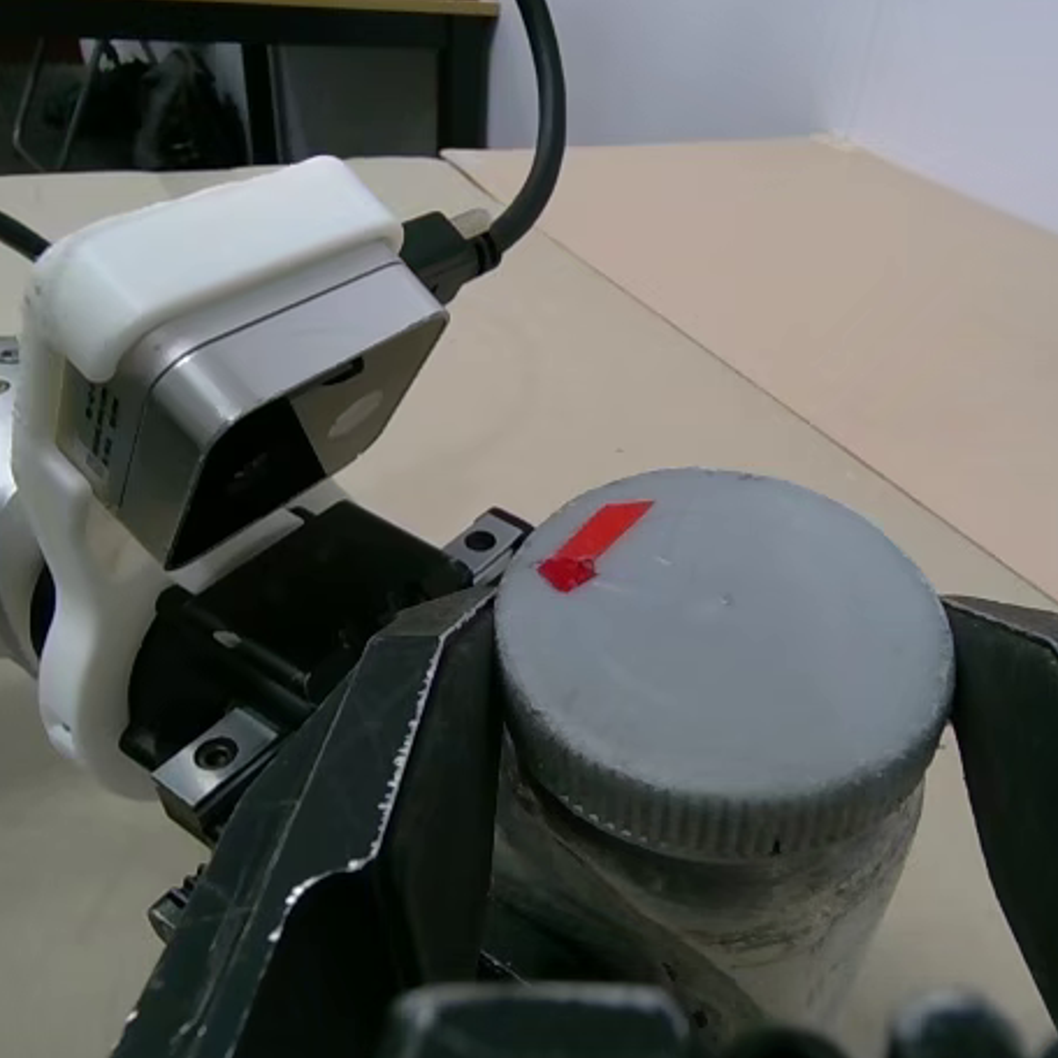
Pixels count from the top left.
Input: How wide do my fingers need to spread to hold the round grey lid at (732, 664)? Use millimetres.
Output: 45 millimetres
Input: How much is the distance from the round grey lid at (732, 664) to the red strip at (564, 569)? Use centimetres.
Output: 2.1 centimetres
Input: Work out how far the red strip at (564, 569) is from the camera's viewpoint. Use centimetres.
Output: 9.9 centimetres
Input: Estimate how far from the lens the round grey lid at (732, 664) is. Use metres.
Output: 0.090 metres
